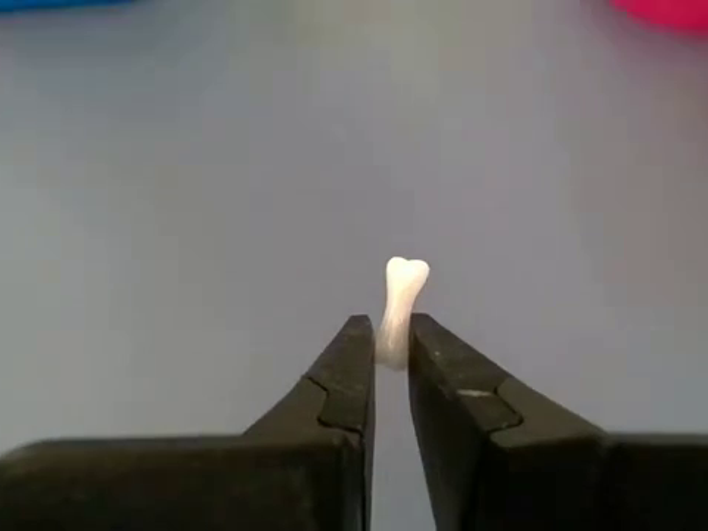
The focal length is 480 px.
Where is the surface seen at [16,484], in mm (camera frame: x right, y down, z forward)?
(-25, 16, 35)

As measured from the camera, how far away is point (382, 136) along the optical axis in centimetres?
22.4

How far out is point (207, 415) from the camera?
0.188 m

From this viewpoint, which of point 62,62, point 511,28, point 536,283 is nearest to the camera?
point 536,283

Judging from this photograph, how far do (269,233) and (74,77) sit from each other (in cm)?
16.3

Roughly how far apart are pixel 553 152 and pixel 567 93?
33 millimetres

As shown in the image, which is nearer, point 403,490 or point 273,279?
point 403,490

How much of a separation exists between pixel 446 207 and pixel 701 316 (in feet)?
0.335

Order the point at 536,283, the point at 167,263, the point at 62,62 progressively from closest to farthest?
the point at 536,283, the point at 167,263, the point at 62,62

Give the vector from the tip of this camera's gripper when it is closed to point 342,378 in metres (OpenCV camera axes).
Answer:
(-0.009, 0.000, -0.034)

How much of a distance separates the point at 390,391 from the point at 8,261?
7.63 inches

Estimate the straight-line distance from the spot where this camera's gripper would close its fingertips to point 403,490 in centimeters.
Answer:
8.7

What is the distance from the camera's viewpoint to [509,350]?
0.182 metres

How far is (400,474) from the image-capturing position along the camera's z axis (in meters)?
0.172

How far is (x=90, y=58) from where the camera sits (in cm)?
27.2

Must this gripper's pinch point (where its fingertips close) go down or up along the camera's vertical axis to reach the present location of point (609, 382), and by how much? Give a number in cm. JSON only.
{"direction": "down", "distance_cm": 2.4}

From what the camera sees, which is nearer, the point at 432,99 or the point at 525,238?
the point at 525,238

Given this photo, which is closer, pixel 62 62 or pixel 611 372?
pixel 611 372

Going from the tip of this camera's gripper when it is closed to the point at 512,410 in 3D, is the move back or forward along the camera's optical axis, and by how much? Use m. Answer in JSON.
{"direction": "back", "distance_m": 0.045}

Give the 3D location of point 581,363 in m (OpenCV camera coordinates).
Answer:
(0.083, 0.036, 0.177)

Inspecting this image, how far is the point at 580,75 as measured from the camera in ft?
0.727

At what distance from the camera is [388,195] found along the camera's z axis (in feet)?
0.698

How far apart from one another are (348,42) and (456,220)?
0.116 metres

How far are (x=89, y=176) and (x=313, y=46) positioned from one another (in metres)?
0.134

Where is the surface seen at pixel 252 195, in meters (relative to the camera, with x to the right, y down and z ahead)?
(-0.047, -0.033, 0.222)

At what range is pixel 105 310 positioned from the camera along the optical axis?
0.211m

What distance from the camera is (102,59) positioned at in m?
0.270
